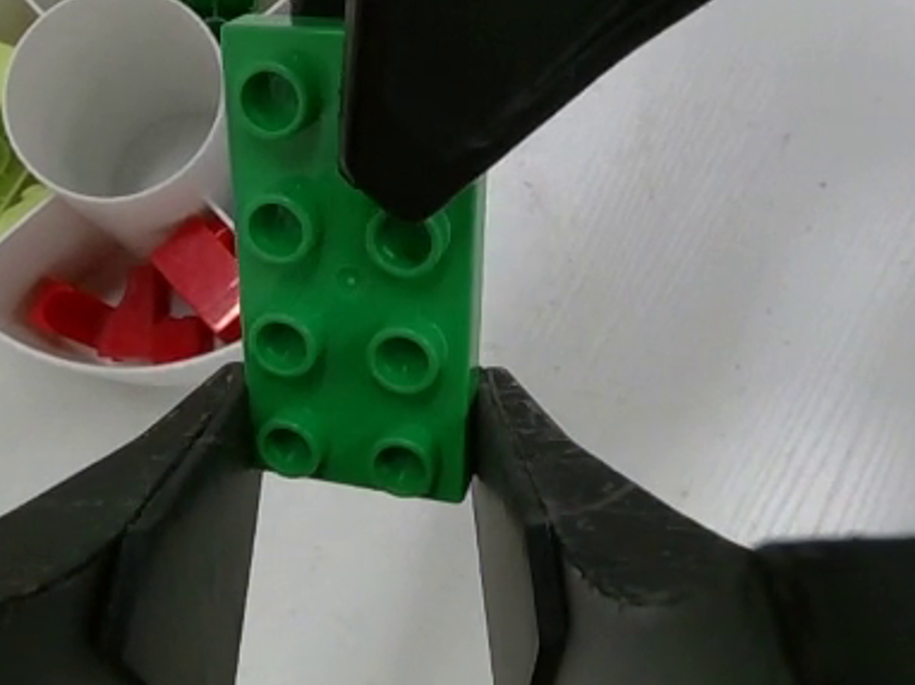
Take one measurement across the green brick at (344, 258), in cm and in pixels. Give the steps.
Real size ≈ 3.2 cm
Endpoints: (240, 266), (479, 249)
Size in the image = √((479 - 240)² + (266 - 249)²) = 240 px
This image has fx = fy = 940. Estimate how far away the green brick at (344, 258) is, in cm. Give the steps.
Depth = focal length × real size / size in the image = 940 × 3.2 / 240 = 12.5 cm
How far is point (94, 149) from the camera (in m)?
0.292
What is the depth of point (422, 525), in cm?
34.5
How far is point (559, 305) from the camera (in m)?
0.360
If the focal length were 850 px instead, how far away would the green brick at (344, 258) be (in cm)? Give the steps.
Depth = focal length × real size / size in the image = 850 × 3.2 / 240 = 11.3 cm
